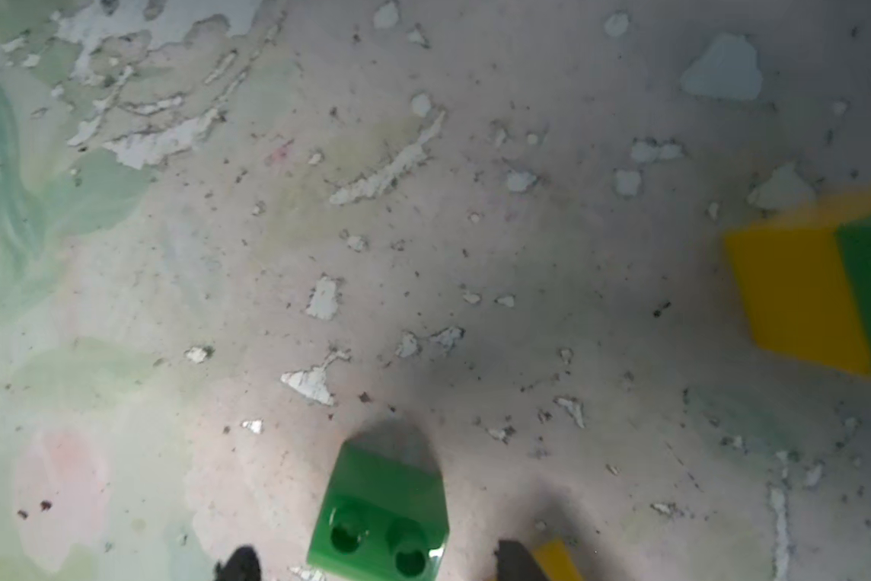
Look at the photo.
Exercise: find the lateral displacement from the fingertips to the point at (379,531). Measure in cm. Right 0.2 centimeters
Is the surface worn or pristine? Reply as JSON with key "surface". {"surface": "worn"}
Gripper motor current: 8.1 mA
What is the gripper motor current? 8.1 mA
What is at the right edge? It is a yellow and green block, partly out of view.
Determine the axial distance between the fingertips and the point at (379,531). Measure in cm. 2.3 centimeters
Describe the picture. Green and yellow toy blocks sit on a pale, chipped surface with faint coloured patches, with dark gripper tips at the bottom edge.
